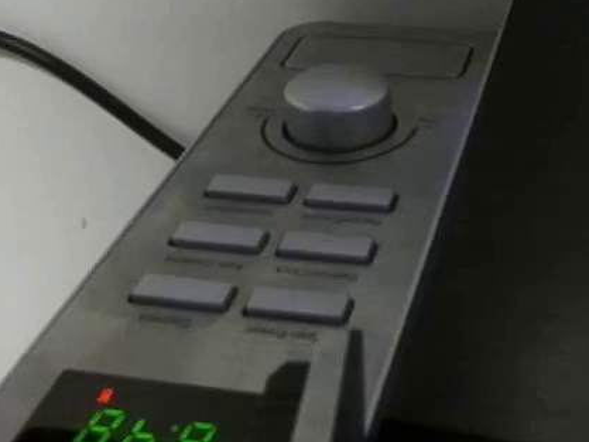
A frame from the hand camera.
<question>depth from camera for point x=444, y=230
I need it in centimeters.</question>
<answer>23.0 cm</answer>
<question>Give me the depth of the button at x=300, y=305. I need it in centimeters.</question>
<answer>21.2 cm</answer>
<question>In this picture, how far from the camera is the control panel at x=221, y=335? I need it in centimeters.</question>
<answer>20.8 cm</answer>
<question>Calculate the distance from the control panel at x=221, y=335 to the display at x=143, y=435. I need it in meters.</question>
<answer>0.029 m</answer>
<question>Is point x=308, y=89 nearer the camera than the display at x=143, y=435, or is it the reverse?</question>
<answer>The display at x=143, y=435</answer>
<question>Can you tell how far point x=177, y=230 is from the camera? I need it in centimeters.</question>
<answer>24.0 cm</answer>
